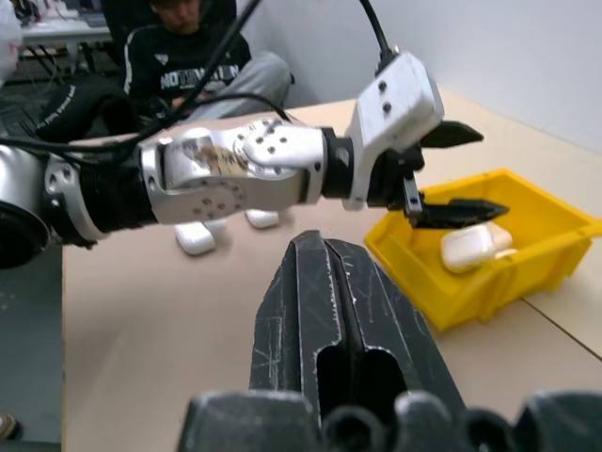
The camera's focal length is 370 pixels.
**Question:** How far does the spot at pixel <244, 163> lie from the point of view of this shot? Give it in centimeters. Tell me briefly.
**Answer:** The depth of the spot at pixel <244, 163> is 25.5 centimeters.

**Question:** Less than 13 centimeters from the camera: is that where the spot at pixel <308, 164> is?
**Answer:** Nope

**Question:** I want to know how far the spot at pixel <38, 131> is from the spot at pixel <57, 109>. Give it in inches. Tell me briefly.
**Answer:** Going straight from the spot at pixel <38, 131> to the spot at pixel <57, 109> covers 3.4 inches.

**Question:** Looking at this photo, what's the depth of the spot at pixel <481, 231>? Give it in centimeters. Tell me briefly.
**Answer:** Seen from the camera, the spot at pixel <481, 231> lies at a depth of 32.6 centimeters.

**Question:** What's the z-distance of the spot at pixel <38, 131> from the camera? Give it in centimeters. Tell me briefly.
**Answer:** Looking through the camera, the spot at pixel <38, 131> is about 103.7 centimeters away.

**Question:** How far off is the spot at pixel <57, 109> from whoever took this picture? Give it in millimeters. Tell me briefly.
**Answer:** The spot at pixel <57, 109> has a depth from the camera of 1024 millimeters.

